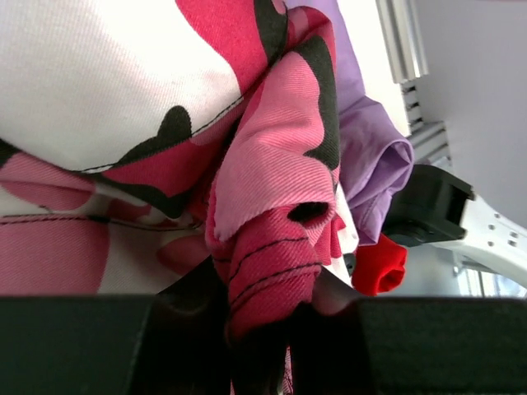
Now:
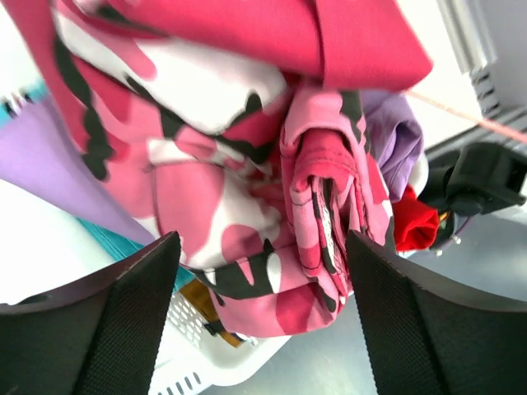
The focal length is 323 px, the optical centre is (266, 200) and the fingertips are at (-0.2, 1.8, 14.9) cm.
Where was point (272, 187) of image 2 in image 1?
[192, 240]
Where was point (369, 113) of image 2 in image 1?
[342, 123]
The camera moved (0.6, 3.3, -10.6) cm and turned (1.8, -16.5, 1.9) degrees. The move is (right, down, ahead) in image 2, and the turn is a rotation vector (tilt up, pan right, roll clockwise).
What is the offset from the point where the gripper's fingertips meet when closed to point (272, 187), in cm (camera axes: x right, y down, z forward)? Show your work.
Same point in image 1: (192, 240)
Lens distortion: small
With the camera's turn undone = (192, 240) rotated by (-1.8, 16.5, -1.9) degrees = (288, 250)
Disparity in y = 250 − 187 = 63 px
Pixels from centre = 250 − 200 = 50 px
Depth = (focal length × move down − pixels from centre × move ahead) / disparity = (323 × 3.3 − 50 × (-10.6)) / 63 = (1065.9 − (-530)) / 63 = 1595.9 / 63 = 25.3 cm
Right of the camera = (x − centre x) × depth / focal length = (272 − 266) × 25.3 / 323 = 0.5 cm
Down from the camera = (y − centre y) × depth / focal length = (187 − 200) × 25.3 / 323 = -1.0 cm
Offset = (right, down, depth) − fingertips = (0.5, -1.0, 25.3) − (-0.2, 1.8, 14.9) = (0.7, -2.8, 10.4) cm
Would the fingertips close on that exact spot? no
